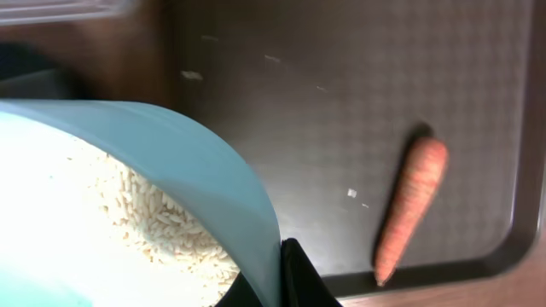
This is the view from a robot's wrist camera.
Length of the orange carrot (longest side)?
My estimate is 127 mm.
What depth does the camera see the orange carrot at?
202 mm, roughly.
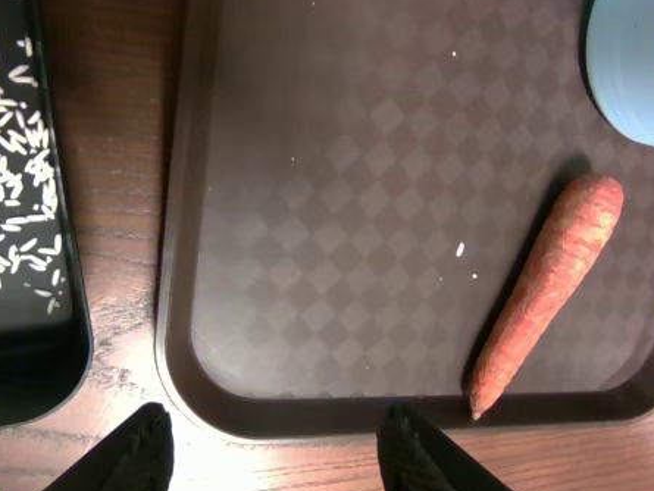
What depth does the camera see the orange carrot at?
211 mm, roughly.
